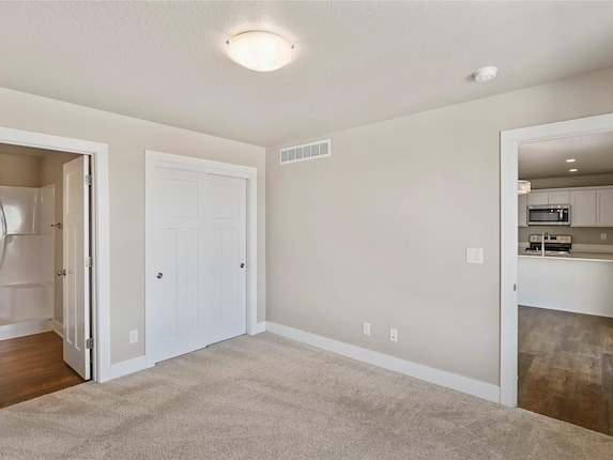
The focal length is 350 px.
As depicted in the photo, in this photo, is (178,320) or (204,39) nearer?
(204,39)

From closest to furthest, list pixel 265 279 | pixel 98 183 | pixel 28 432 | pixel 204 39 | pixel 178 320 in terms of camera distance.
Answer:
1. pixel 204 39
2. pixel 28 432
3. pixel 98 183
4. pixel 178 320
5. pixel 265 279

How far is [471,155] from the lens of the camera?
2.87m

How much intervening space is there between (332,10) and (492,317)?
2510mm

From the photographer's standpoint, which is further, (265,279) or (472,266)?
(265,279)

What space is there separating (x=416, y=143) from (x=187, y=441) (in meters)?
2.97

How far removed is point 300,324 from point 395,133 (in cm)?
248

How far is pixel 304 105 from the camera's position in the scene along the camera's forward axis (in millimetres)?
2988

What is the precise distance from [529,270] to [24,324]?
24.9 feet

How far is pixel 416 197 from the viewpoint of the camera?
3.21 meters

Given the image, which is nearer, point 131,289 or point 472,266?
point 472,266

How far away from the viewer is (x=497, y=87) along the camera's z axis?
256 centimetres

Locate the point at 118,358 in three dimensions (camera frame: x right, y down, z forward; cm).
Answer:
(-176, 121, 331)

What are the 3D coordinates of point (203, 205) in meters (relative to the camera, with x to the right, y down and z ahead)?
(-1.18, -0.28, 4.05)

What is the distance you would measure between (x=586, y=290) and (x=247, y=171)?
5426 mm

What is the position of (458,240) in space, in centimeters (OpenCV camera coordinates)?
(132, 9, 296)

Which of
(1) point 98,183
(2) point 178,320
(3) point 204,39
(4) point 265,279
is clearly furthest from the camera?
(4) point 265,279

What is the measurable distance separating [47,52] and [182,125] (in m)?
1.53

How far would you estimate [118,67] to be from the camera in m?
2.30

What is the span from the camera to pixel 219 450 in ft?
7.25

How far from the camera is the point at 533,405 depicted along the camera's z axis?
267cm

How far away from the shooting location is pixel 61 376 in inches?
132

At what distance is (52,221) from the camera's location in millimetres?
4853
